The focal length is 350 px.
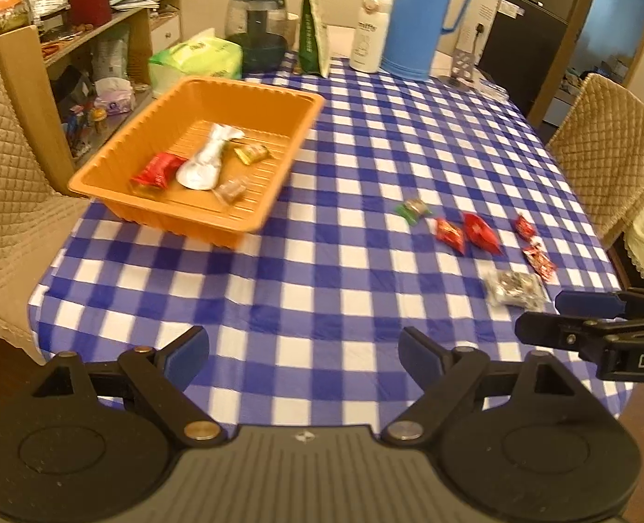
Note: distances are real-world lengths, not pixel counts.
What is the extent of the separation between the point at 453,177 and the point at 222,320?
381mm

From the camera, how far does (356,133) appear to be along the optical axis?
504 mm

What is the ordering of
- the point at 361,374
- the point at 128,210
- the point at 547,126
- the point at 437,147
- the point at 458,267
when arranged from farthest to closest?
the point at 547,126
the point at 437,147
the point at 458,267
the point at 128,210
the point at 361,374

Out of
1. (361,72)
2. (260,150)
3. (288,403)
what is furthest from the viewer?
(361,72)

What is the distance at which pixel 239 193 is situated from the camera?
37.4cm

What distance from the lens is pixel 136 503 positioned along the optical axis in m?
0.038

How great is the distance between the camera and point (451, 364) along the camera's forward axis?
9.3 cm

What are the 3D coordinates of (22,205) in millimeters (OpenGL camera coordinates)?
(-793, 141, -659)

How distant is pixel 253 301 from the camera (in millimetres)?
309

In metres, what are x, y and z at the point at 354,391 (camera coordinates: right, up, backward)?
(0.028, -0.108, -0.274)

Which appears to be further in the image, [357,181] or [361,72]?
[361,72]

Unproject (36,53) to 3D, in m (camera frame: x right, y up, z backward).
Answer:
(-0.638, 0.465, -0.467)

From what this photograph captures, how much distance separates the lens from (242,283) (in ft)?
1.044

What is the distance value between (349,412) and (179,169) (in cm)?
32.7

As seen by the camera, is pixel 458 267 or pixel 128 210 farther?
pixel 458 267

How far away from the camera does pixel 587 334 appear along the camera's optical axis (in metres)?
0.135

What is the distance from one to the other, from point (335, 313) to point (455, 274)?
148 mm

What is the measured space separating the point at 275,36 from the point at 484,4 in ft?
3.037

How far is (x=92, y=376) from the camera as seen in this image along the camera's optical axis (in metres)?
0.076

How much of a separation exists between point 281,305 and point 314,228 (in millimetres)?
101

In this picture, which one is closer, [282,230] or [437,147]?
[282,230]

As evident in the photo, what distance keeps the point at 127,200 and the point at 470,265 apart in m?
0.366

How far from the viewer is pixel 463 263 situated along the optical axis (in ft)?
1.240
